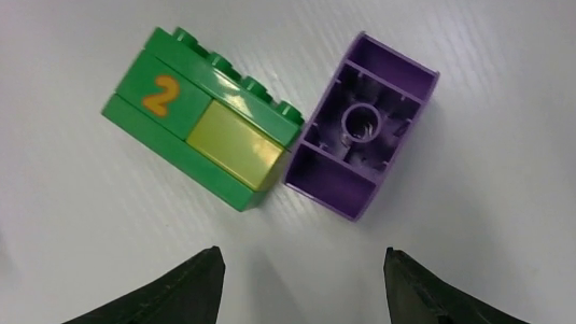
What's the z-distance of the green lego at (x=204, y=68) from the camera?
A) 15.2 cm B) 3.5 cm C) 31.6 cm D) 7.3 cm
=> A
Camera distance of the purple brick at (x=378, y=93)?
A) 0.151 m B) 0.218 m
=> A
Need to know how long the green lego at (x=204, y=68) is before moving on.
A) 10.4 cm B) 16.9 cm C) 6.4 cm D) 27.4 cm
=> C
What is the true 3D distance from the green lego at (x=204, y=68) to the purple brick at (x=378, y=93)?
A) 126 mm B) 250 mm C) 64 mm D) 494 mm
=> C
